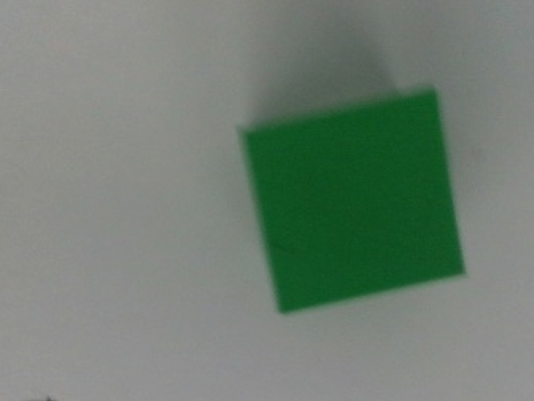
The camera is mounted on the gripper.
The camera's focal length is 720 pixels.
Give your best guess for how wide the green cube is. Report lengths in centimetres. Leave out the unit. 4.6
